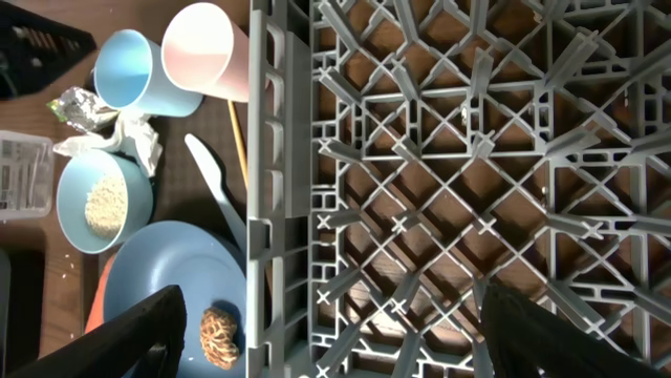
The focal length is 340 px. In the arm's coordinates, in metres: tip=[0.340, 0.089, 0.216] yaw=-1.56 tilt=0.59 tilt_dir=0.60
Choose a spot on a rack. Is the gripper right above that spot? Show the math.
Rack: pixel (440, 158)
Going straight down, the gripper lands at: (419, 238)
Gap right in the picture ≈ 0.019 m
Gap up in the picture ≈ 0.070 m
Picture right, in the arm's axes = (cos(yaw), sin(yaw)) = (cos(-1.56), sin(-1.56)) = (0.011, -1.000)
Picture up, in the arm's axes = (-sin(yaw), cos(yaw)) = (1.000, 0.011)
Move = gap right × picture right + gap up × picture up = 0.019 × (0.011, -1.000) + 0.070 × (1.000, 0.011) = (0.070, -0.018) m
Goal = tip + move = (0.340, 0.089) + (0.070, -0.018) = (0.410, 0.071) m
Length of the move = √(0.070² + (-0.018)²) = 0.072 m
Lined up (within 0.02 m)? 0.072 ≥ 0.02, so no
